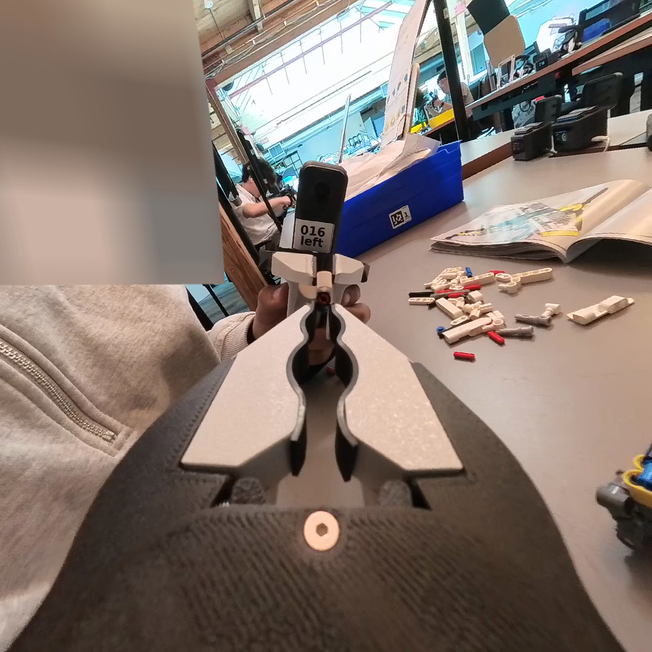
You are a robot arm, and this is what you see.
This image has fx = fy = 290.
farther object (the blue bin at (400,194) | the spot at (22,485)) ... the blue bin at (400,194)
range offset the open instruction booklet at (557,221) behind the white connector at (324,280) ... 15.0 centimeters
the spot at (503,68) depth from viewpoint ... 223.0 centimeters
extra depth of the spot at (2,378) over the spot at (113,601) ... 11.1 centimeters
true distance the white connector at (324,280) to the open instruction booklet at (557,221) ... 29.5 centimeters
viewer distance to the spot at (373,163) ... 55.6 centimeters
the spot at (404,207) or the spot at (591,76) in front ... the spot at (404,207)
